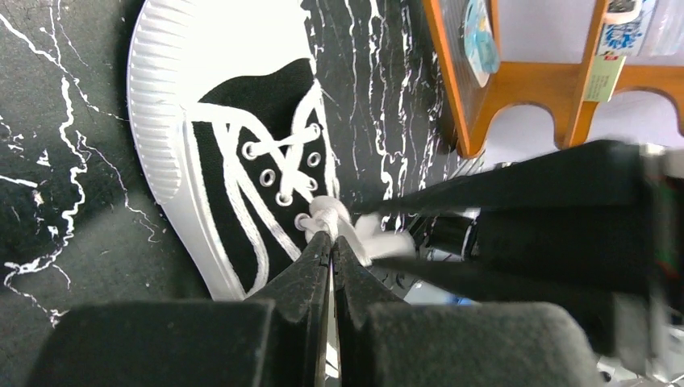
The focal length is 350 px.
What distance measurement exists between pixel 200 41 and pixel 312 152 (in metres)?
0.08

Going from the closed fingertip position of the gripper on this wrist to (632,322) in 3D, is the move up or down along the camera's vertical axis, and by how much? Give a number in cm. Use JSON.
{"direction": "down", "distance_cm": 2.2}

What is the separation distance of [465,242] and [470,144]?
0.16m

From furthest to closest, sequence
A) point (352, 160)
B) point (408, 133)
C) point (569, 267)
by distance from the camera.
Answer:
point (408, 133) → point (352, 160) → point (569, 267)

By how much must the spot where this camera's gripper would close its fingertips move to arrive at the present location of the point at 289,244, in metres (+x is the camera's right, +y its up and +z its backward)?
(-0.021, -0.006, -0.024)

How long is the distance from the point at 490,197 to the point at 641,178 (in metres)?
0.05

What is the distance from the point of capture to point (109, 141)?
0.494 feet

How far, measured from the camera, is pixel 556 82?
0.53m

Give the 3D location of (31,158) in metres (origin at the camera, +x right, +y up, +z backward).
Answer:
(-0.115, 0.015, -0.130)

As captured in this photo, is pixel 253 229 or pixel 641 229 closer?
pixel 641 229

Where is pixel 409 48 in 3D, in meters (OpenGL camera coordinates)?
(0.076, 0.154, -0.360)

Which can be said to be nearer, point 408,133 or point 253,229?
point 253,229

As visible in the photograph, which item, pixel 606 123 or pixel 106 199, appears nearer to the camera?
pixel 106 199

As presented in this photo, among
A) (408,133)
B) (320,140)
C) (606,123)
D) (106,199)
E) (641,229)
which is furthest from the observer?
(606,123)

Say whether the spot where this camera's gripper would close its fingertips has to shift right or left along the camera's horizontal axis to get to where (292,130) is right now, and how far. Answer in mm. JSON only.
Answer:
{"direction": "left", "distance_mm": 19}

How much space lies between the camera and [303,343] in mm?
49

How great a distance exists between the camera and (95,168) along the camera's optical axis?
14.9 centimetres

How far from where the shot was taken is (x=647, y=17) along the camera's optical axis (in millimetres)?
332

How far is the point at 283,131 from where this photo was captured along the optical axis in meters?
0.18

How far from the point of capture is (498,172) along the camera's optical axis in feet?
0.48

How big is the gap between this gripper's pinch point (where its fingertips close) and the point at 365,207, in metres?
0.04

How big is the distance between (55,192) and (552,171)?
19.4 cm

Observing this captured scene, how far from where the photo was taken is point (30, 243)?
0.445 feet

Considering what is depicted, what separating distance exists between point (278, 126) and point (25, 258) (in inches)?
4.62

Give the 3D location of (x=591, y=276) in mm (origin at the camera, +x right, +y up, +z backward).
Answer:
(95, -29, -127)

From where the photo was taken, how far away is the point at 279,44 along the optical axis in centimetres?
16.2

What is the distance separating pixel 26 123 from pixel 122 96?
3.6 cm
